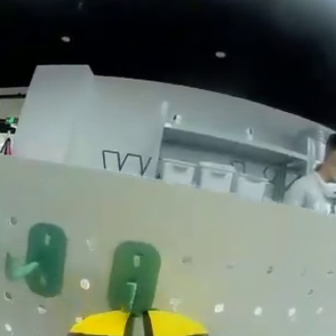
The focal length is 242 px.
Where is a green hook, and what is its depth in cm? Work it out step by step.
Position in the image: (134, 276)
Edge pixels: (110, 272), (157, 281)
Apparent size = sqrt((157 - 110)**2 + (281 - 272)**2) = 48 px
Physical size ~ 2.6 cm
Distance from the camera = focal length * physical size / apparent size = 242 * 2.6 / 48 = 13.1 cm
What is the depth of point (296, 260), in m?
0.118
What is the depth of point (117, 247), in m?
0.128
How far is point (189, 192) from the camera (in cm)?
12.6
